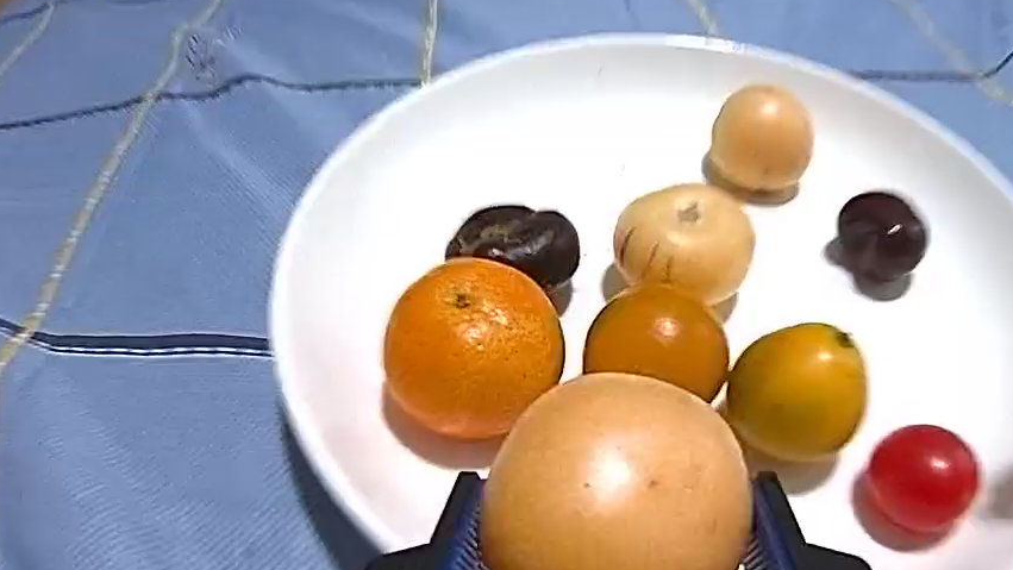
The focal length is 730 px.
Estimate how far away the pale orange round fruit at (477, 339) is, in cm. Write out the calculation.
Physical size: about 4.6 cm
Opposite edges: (403, 412), (535, 283)
Size in pixels = sqrt((535 - 403)^2 + (412 - 283)^2) = 185 px
Depth = focal length * physical size / size in pixels = 730 * 4.6 / 185 = 18.2 cm
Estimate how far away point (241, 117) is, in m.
0.303
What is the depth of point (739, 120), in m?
0.256
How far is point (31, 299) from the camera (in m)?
0.222
